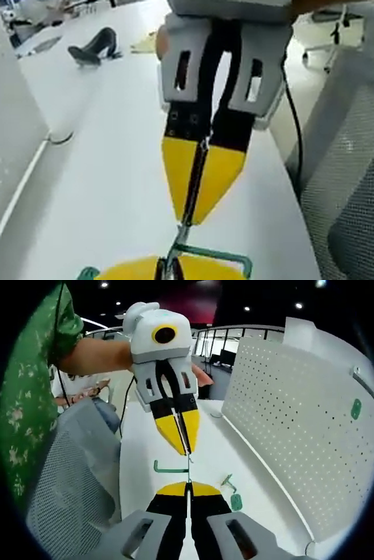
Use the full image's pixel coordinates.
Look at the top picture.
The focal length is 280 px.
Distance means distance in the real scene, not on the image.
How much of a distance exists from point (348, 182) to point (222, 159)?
22.4 cm

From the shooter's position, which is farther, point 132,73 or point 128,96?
point 132,73

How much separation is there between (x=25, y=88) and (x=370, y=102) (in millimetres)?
554

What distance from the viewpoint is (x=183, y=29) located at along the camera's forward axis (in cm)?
16.8

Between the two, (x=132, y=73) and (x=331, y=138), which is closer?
(x=331, y=138)

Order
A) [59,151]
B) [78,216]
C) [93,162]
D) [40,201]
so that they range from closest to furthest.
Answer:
[78,216] → [40,201] → [93,162] → [59,151]

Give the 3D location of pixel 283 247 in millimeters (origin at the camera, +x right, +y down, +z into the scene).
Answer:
(109, 120, 280)

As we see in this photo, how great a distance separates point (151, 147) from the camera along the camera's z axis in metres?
0.46

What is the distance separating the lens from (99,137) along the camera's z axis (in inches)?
20.03

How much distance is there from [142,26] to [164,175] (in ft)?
2.96

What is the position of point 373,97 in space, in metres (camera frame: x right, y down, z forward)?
(0.201, -0.042, 0.248)

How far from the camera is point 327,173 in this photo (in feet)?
1.04

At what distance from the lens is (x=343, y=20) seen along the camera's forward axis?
1701 mm

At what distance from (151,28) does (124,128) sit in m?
0.70

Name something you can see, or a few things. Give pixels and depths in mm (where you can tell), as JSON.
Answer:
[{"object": "white bench", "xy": [117, 159], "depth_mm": 448}, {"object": "thin green wire hook", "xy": [228, 256]}]

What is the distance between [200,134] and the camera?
6.05 inches

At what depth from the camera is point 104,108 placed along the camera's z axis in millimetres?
591

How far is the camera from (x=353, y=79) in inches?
10.53
